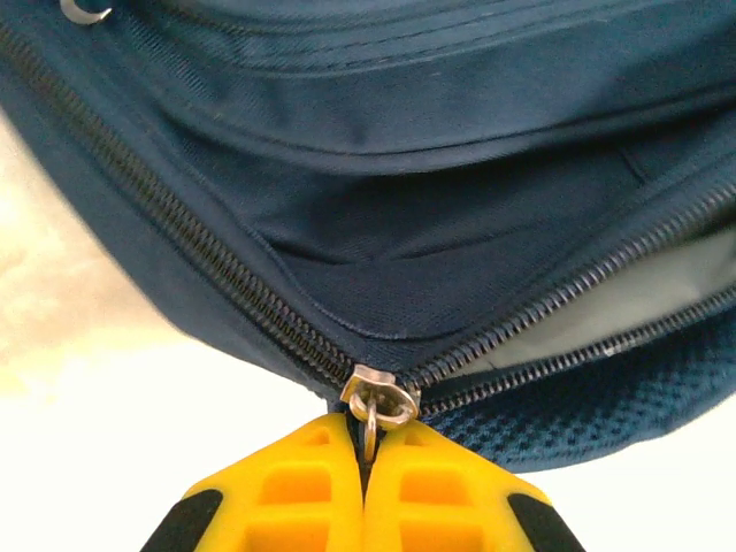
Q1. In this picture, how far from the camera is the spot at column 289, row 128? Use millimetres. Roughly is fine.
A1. 153

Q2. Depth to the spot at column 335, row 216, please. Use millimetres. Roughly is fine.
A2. 157

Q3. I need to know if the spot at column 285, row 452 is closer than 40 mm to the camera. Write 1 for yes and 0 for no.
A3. 0

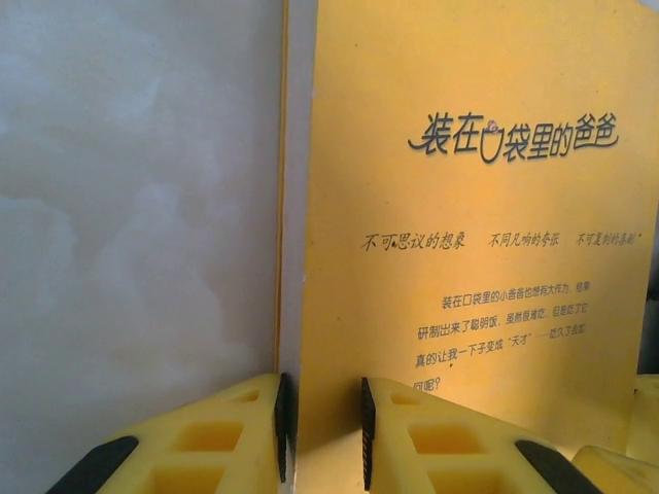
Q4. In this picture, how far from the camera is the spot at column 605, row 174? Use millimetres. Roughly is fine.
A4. 113

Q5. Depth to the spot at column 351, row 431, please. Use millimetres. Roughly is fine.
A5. 89

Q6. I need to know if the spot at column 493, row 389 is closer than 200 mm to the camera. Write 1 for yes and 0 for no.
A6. 1

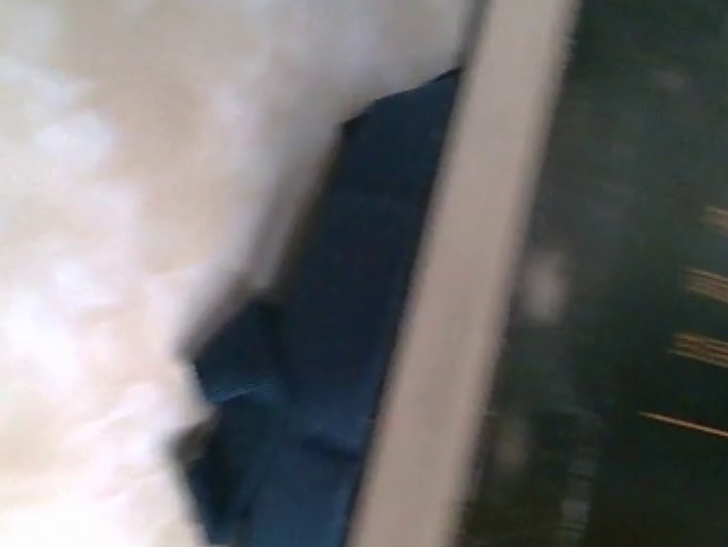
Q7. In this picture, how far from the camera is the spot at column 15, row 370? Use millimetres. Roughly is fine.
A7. 186

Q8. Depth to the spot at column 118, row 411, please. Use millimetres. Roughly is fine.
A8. 214

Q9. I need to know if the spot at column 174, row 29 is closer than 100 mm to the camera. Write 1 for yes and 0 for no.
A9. 0

